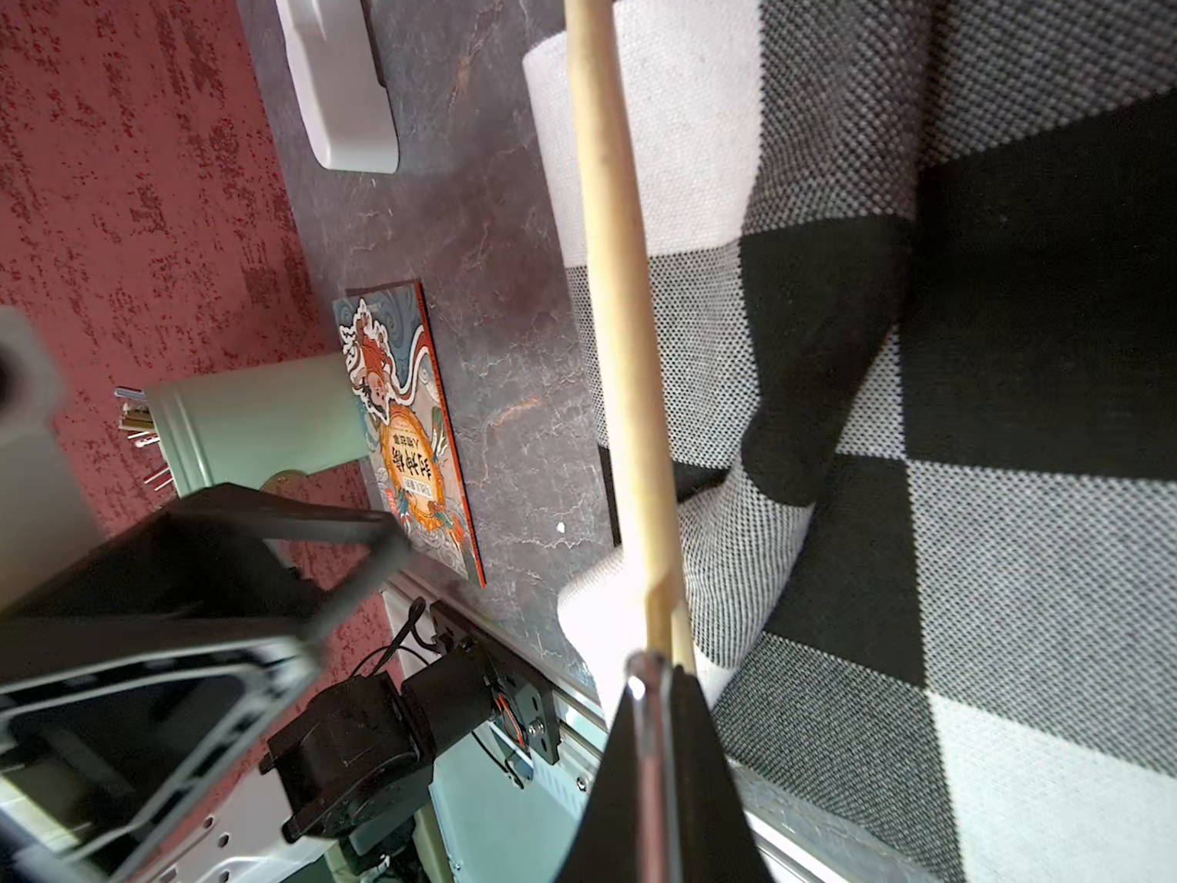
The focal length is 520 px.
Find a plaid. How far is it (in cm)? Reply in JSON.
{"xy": [1022, 197], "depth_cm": 12.1}
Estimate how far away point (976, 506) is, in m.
0.147
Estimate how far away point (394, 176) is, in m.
0.359
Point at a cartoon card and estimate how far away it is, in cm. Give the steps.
Position in the image: (380, 316)
Edges: (375, 289), (434, 555)
Span in the image = √((434 − 375)² + (555 − 289)²) = 272 px
Actual span ≈ 22.5 cm
Depth = focal length × actual span ÷ span in the image = 520 × 22.5 ÷ 272 = 43.0 cm
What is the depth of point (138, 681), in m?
0.121
